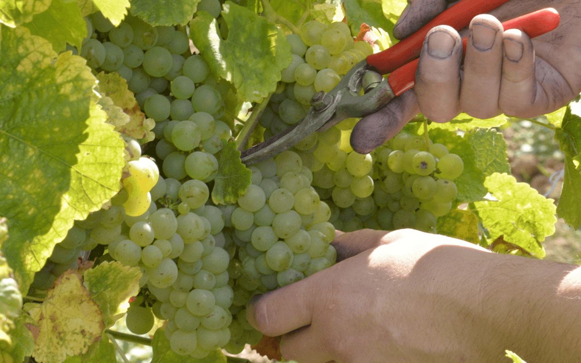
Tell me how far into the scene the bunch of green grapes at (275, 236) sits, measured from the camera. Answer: 14.6in
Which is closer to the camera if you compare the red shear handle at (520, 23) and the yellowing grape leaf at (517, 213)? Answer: the red shear handle
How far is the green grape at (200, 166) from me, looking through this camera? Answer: 13.9in
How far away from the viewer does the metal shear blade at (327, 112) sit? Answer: 14.2in
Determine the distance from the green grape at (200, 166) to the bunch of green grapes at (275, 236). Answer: 2.3in
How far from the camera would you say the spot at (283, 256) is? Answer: 14.3in
